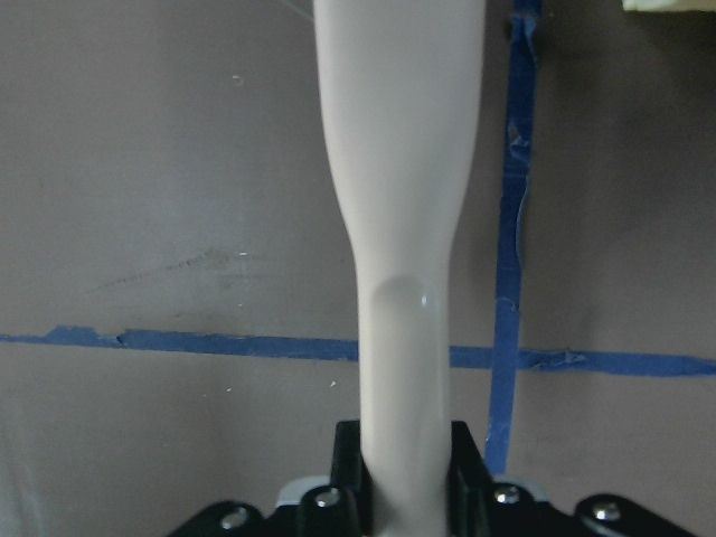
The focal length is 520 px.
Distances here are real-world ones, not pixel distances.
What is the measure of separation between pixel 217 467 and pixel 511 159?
0.657 feet

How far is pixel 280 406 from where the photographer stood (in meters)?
0.244

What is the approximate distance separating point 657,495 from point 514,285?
0.116 metres

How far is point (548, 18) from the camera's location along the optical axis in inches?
7.33

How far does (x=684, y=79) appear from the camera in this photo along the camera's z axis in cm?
18.5

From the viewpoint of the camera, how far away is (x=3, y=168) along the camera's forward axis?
0.234 meters

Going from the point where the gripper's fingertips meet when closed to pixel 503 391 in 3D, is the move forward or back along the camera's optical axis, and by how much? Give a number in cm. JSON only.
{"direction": "forward", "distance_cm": 6.5}

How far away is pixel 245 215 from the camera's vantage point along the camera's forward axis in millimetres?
222

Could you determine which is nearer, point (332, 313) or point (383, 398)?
point (383, 398)

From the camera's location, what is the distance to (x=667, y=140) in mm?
191

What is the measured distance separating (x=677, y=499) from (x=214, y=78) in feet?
0.875

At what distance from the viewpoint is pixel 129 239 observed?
0.766ft

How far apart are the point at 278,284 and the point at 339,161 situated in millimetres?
112

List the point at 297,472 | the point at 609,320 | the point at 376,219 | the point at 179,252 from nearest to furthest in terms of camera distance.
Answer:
the point at 376,219 < the point at 609,320 < the point at 179,252 < the point at 297,472

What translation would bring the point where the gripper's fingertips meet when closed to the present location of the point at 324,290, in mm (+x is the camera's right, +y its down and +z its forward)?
(-28, -49, 66)

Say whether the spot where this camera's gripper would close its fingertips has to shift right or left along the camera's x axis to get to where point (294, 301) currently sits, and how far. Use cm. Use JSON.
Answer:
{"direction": "left", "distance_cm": 4.2}

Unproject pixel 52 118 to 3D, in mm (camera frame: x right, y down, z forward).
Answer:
(-134, -66, 224)

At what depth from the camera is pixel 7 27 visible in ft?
0.710

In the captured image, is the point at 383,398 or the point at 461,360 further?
the point at 461,360

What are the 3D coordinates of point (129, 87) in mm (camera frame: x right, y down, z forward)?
(-96, -76, 216)

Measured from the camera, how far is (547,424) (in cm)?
22.7

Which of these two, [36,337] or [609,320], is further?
[36,337]

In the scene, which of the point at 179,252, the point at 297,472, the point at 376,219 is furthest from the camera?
the point at 297,472

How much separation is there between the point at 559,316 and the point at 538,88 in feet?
0.296

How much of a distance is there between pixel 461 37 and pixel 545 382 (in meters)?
0.156

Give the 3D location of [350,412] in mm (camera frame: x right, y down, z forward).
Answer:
(-5, 66, 240)

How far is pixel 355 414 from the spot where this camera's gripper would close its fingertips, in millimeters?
82
